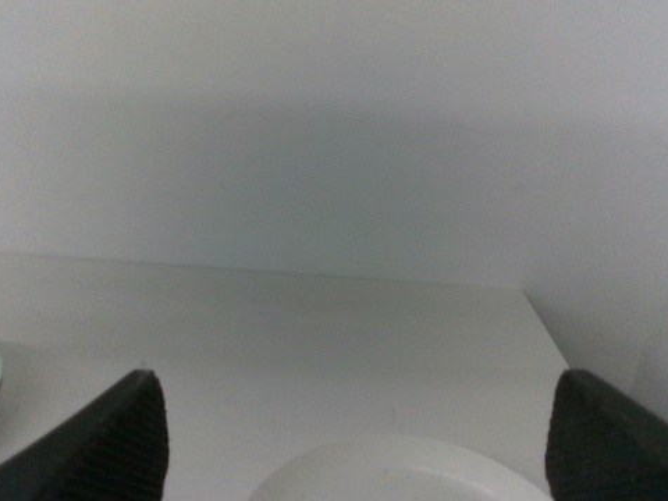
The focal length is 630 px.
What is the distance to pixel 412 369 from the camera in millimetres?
514

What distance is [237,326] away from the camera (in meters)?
0.55

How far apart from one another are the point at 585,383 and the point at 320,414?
35.4 centimetres

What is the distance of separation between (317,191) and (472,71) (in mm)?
188

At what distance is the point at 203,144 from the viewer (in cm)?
62.4

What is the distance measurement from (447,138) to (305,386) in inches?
11.46

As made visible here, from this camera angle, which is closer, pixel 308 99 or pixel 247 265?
pixel 308 99

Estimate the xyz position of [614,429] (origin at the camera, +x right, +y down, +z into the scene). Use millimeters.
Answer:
(42, 27, 96)

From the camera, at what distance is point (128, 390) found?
0.341 feet

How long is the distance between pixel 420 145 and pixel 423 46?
0.09 metres

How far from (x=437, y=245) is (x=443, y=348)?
149 mm

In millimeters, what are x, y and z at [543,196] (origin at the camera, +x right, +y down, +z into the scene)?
(213, -55, 647)

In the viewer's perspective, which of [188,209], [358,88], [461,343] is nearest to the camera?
[461,343]

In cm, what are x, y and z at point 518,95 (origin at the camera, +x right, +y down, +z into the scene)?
(17.7, -14.9, 60.7)

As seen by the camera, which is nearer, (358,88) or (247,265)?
(358,88)

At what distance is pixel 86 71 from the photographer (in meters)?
0.60

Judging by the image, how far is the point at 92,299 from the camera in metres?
0.57

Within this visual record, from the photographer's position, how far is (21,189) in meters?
0.64

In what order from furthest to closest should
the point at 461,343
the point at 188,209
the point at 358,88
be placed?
the point at 188,209 > the point at 358,88 > the point at 461,343

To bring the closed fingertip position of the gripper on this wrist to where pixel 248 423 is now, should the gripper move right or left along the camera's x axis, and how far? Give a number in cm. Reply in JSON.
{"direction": "left", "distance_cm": 6.3}

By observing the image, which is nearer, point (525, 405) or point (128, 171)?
point (525, 405)

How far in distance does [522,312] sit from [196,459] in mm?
372

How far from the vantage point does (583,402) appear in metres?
0.10

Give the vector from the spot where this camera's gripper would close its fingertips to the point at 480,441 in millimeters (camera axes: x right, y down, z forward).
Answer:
(95, 99, 312)

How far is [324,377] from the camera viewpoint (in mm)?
489

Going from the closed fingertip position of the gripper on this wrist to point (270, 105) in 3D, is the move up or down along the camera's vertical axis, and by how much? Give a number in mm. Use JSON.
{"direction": "up", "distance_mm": 172}

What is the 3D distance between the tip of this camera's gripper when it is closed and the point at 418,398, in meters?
0.37
